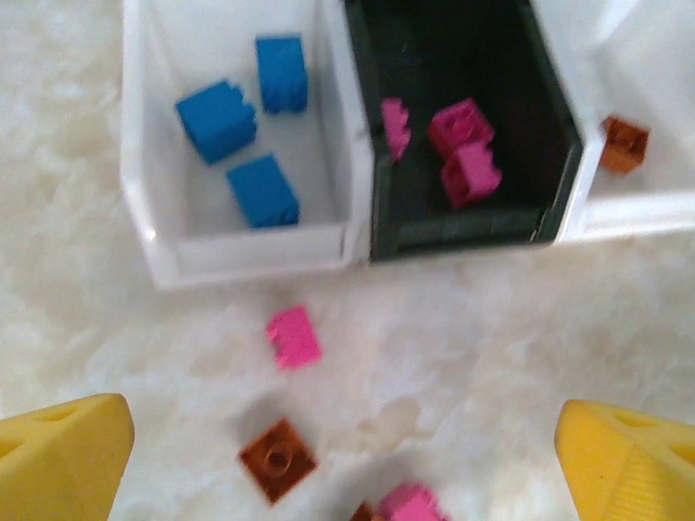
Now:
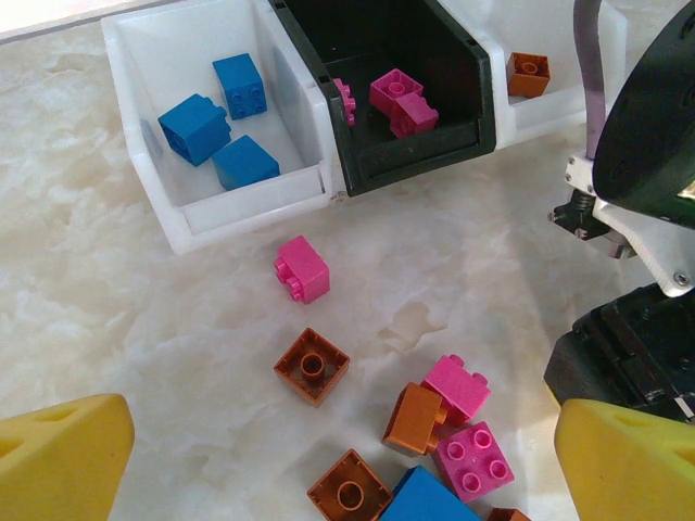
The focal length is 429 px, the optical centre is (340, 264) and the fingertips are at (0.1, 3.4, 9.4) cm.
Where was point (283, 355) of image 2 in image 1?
[250, 442]
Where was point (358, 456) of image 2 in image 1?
out of view
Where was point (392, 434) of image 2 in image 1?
out of view
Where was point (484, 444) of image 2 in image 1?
out of view
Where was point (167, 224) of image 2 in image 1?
[154, 260]
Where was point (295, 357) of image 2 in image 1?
[262, 449]
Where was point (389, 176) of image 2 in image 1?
[421, 254]
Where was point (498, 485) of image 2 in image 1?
out of view
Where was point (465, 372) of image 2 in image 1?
[425, 508]
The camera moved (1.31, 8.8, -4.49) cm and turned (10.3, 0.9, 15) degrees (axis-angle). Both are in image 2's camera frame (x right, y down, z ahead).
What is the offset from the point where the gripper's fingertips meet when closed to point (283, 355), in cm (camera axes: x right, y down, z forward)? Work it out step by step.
Same point in image 1: (250, 442)
Lens distortion: small
Corrected for the turn = (250, 442) rotated by (-10.3, -0.9, -15) degrees = (299, 562)
Disparity in y = 562 − 355 = 207 px
Pixels from centre = 562 − 264 = 298 px
Depth = (focal length × move down − pixels from centre × move ahead) ÷ disparity = (429 × 8.8 − 298 × (-4.49)) ÷ 207 = (3775.2 − (-1338.02)) ÷ 207 = 5113.22 ÷ 207 = 24.7 cm
Right of the camera = (x − centre x) × depth ÷ focal length = (283 − 340) × 24.7 ÷ 429 = -3.3 cm
Down from the camera = (y − centre y) × depth ÷ focal length = (355 − 264) × 24.7 ÷ 429 = 5.2 cm
Offset = (right, down, depth) − fingertips = (-3.3, 5.2, 24.7) − (0.1, 3.4, 9.4) = (-3.4, 1.8, 15.3) cm
Between the fingers? no
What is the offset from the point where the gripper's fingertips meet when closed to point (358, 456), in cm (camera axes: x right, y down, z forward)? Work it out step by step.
Same point in image 1: out of view, so can't triangulate
Estimated depth ≈ 21.7 cm
Right of the camera = (x − centre x) × depth ÷ focal length = (358 − 340) × 21.7 ÷ 429 = 0.9 cm
Down from the camera = (y − centre y) × depth ÷ focal length = (456 − 264) × 21.7 ÷ 429 = 9.7 cm
Offset = (right, down, depth) − fingertips = (0.9, 9.7, 21.7) − (0.1, 3.4, 9.4) = (0.8, 6.3, 12.3) cm
Between the fingers? no
